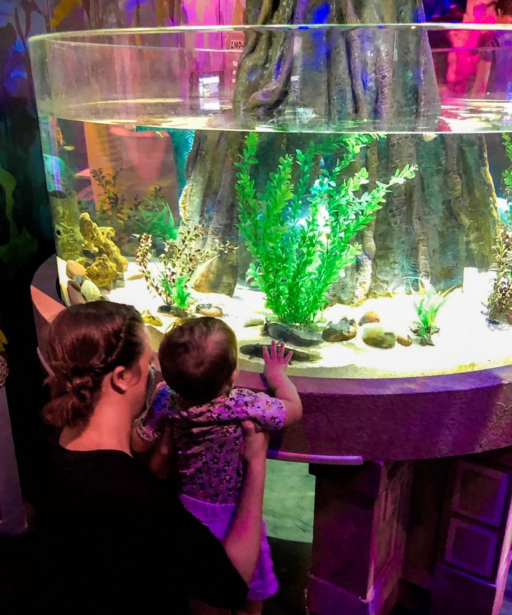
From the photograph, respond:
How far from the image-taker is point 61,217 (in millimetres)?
2668

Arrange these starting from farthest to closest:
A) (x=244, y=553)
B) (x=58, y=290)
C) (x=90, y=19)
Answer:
1. (x=90, y=19)
2. (x=58, y=290)
3. (x=244, y=553)

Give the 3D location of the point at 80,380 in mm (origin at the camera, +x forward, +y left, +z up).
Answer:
(1390, 455, -189)

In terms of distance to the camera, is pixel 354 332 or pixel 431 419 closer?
pixel 431 419

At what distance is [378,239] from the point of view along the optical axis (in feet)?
8.43

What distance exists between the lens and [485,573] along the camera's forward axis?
2268 mm

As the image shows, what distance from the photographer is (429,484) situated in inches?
93.0

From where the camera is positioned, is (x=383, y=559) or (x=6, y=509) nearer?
(x=383, y=559)

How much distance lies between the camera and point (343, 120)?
2377mm

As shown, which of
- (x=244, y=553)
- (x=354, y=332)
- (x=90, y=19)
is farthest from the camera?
(x=90, y=19)

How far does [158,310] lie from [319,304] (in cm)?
73

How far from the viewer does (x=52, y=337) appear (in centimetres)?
142

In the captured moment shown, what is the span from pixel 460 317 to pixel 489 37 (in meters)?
1.09

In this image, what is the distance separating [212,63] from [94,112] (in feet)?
2.72

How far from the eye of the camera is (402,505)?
2361 mm

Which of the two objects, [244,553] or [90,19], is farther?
[90,19]

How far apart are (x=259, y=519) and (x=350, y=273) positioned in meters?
1.28

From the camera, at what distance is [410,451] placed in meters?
1.80

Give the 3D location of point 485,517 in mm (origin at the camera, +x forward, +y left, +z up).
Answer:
(2182, -934, -855)

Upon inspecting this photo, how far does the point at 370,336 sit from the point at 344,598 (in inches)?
42.8

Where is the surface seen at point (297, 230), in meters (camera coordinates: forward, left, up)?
(2.18, -0.17, 0.31)

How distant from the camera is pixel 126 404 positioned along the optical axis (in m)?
1.48

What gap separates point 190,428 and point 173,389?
0.12 meters
